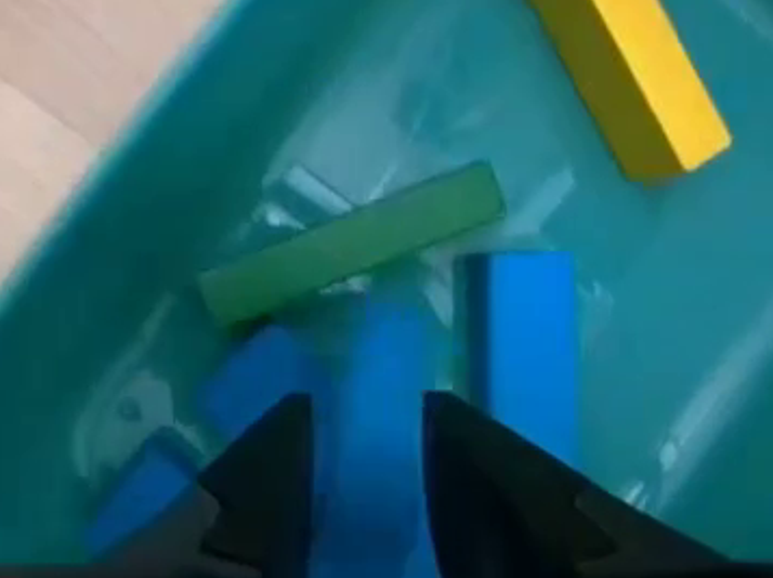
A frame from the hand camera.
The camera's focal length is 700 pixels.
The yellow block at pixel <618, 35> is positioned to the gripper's right.
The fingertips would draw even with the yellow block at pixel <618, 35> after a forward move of 8.6 cm.
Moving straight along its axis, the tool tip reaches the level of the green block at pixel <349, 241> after 6.6 cm.
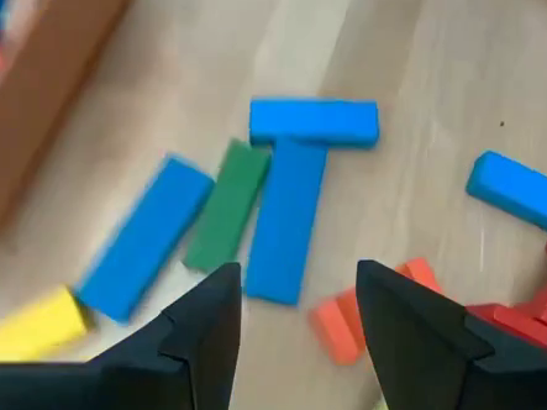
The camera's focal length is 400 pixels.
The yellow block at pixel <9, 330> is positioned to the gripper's left.
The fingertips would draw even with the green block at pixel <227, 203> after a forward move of 11.3 cm.
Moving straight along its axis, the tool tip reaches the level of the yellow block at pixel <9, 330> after 6.9 cm.
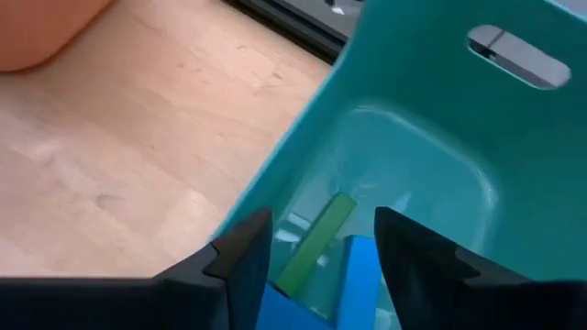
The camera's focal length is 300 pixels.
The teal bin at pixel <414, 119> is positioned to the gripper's right.
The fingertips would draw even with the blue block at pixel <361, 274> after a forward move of 6.1 cm.
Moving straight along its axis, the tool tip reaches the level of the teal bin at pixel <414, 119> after 15.5 cm.
